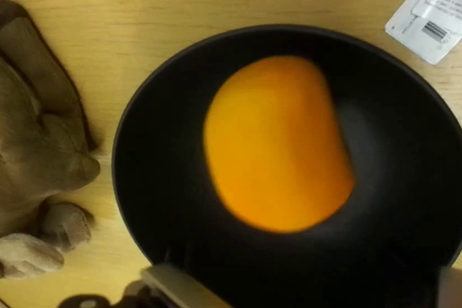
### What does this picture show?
A robot's wrist camera looks down at a rounded orange object in a black bowl on a light wooden surface, with a brown glove to the left and a white label at the upper right.

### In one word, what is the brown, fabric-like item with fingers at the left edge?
Glove

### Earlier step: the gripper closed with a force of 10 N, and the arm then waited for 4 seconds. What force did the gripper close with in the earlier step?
10 N

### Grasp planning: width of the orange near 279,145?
2.3 inches.

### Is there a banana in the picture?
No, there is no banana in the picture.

